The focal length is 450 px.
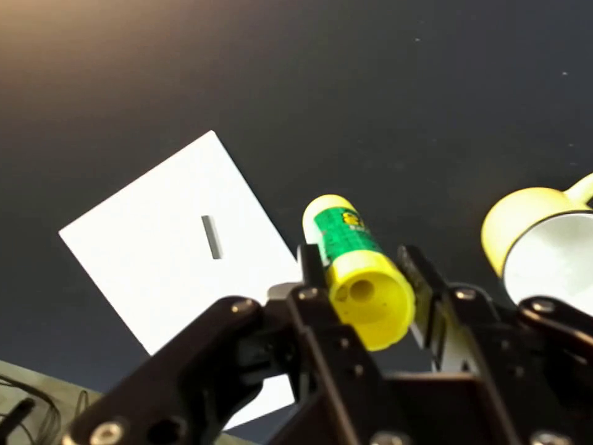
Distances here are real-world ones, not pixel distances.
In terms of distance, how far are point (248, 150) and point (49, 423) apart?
183.0 cm

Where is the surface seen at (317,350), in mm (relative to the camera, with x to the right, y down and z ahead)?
(4, 27, 95)

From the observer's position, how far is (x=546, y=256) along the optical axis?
1.378ft

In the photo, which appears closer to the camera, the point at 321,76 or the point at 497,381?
the point at 497,381

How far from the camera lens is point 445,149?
0.413m

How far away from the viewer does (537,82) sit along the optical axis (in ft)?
1.262

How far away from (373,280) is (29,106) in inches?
17.34

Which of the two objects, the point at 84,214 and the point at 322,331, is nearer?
the point at 322,331

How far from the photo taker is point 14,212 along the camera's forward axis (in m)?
0.493

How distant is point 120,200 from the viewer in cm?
47.0

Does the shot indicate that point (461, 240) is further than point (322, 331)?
Yes

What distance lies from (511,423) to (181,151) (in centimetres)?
41.1

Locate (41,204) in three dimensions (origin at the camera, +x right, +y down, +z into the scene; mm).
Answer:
(-279, -19, 486)

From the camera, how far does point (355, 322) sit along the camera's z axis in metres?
0.154

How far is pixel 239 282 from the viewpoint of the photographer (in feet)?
1.583

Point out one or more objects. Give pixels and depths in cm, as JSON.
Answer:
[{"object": "flat white board", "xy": [173, 241], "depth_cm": 47.5}, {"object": "black table", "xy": [377, 93], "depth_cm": 40.4}, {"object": "yellow cup", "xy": [522, 223], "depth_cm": 35.2}]

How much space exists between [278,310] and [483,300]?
0.057m

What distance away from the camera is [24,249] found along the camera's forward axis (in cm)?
50.7
